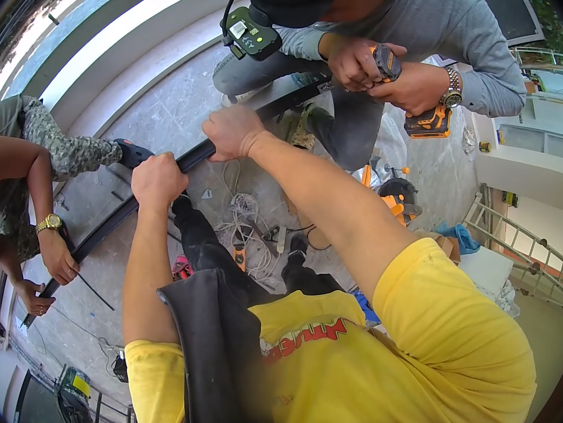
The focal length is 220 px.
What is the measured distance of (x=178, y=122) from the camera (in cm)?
88.4

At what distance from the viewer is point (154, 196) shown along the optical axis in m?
0.325

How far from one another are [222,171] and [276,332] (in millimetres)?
810

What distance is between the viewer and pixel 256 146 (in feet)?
1.216

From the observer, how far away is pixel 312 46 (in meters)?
0.365

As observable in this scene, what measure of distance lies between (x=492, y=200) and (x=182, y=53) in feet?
10.661

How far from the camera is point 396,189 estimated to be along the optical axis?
92.6 cm

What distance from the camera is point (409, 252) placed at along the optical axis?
0.186 metres

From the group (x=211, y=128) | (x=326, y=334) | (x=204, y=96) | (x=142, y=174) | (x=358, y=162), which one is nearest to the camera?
(x=326, y=334)

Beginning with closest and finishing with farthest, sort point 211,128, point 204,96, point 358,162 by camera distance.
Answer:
point 211,128, point 358,162, point 204,96

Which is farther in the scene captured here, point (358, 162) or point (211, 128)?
point (358, 162)

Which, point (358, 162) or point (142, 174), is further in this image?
point (358, 162)

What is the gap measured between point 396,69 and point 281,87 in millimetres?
822

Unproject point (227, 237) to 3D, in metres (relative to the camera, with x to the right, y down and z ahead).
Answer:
(-0.267, 0.128, 1.077)

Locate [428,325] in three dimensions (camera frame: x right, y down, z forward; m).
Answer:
(0.123, 0.094, 0.138)

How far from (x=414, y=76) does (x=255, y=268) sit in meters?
1.096

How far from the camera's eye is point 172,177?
1.149ft

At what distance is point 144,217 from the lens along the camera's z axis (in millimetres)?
308

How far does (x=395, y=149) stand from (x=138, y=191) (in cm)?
140.3

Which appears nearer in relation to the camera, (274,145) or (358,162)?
(274,145)

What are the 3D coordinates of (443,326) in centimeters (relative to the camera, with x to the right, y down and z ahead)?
(13.2, 9.2, 12.7)

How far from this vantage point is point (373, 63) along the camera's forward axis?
0.256 meters

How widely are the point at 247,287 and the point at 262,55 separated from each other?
521mm
